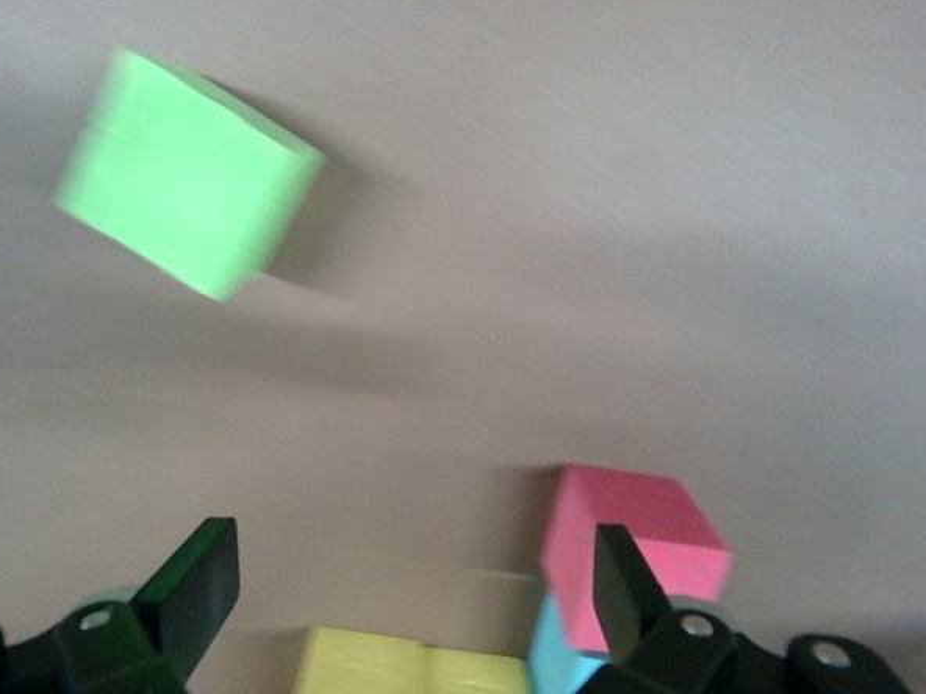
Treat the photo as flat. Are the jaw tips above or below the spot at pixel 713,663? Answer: In the photo, the jaw tips are above the spot at pixel 713,663.
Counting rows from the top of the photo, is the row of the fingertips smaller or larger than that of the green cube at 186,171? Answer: The row number is larger for the fingertips.
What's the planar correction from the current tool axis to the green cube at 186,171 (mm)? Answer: Move 80 millimetres left and 110 millimetres up.
